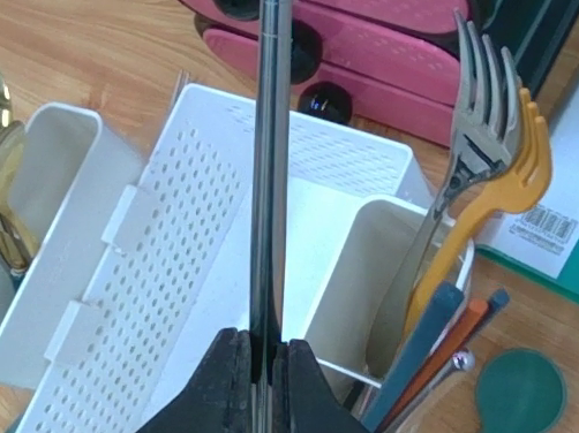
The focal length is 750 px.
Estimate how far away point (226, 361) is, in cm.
12.7
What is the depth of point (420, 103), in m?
0.364
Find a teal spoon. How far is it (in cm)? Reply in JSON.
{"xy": [519, 384], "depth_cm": 35.6}
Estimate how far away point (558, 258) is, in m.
0.363
